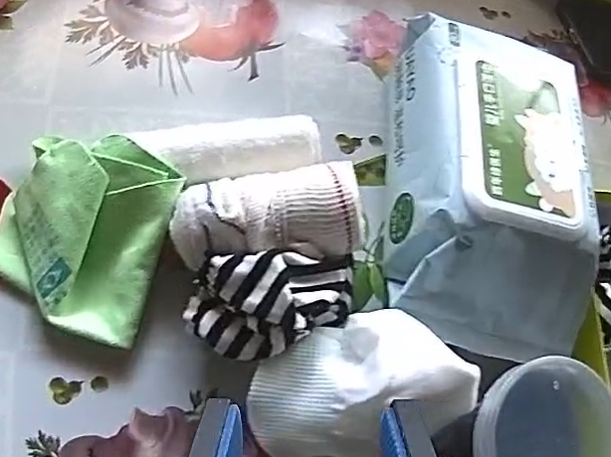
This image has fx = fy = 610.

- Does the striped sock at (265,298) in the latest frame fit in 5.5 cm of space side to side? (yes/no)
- yes
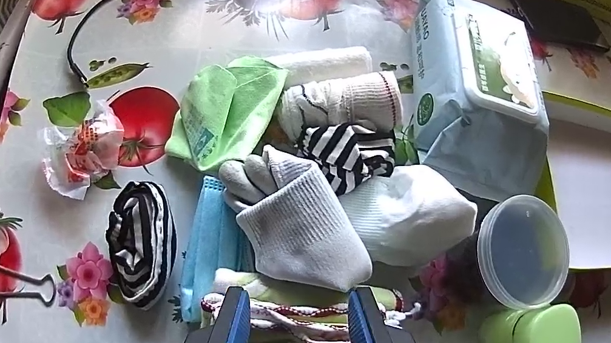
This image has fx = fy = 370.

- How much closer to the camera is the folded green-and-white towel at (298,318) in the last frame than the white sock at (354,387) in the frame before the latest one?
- 3.9 cm
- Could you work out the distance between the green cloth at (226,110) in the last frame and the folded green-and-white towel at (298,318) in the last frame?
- 13.8 cm
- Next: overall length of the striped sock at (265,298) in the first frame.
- 6.9 cm
